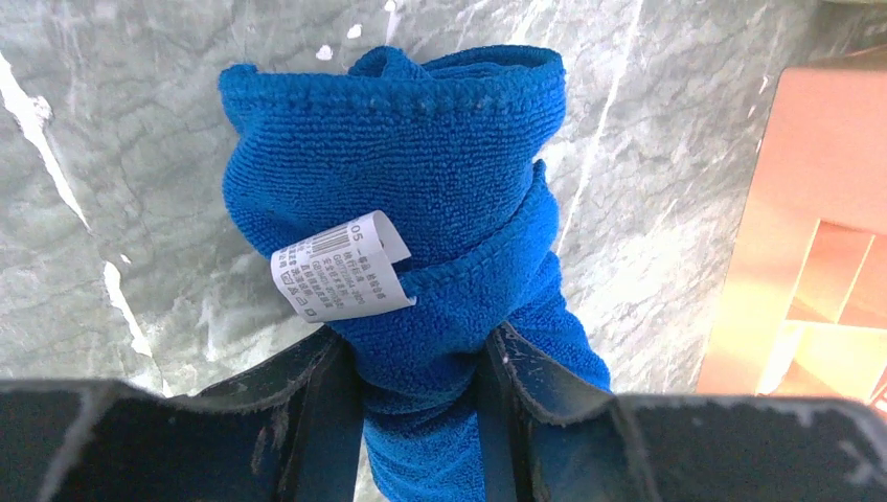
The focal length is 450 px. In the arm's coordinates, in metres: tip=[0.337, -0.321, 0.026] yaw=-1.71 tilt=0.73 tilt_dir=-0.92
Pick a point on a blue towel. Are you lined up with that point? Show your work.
Blue towel: at (405, 138)
Spot straight below the gripper: (392, 280)
Gap right in the picture ≈ -0.024 m, after correcting for the viewing angle (in raw pixels, the point is right of the landing spot)
Gap up in the picture ≈ 0.060 m
Picture right, in the arm's axes = (cos(yaw), sin(yaw)) = (cos(-1.71), sin(-1.71)) = (-0.139, -0.990)
Picture up, in the arm's axes = (-sin(yaw), cos(yaw)) = (0.990, -0.139)
Move = gap right × picture right + gap up × picture up = -0.024 × (-0.139, -0.990) + 0.060 × (0.990, -0.139) = (0.063, 0.015) m
Goal = tip + move = (0.337, -0.321) + (0.063, 0.015) = (0.400, -0.306) m
Distance to move = √(0.063² + 0.015²) = 0.065 m
Lined up (within 0.02 m)? 0.065 ≥ 0.02, so no
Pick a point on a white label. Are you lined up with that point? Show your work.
White label: at (334, 276)
Spot straight below the gripper: (392, 280)
Gap right in the picture ≈ -0.038 m
Gap up in the picture ≈ 0.031 m
Picture right, in the arm's axes = (cos(yaw), sin(yaw)) = (cos(-1.71), sin(-1.71)) = (-0.139, -0.990)
Picture up, in the arm's axes = (-sin(yaw), cos(yaw)) = (0.990, -0.139)
Move = gap right × picture right + gap up × picture up = -0.038 × (-0.139, -0.990) + 0.031 × (0.990, -0.139) = (0.036, 0.033) m
Goal = tip + move = (0.337, -0.321) + (0.036, 0.033) = (0.373, -0.288) m
Distance to move = √(0.036² + 0.033²) = 0.049 m
Lined up (within 0.02 m)? 0.049 ≥ 0.02, so no
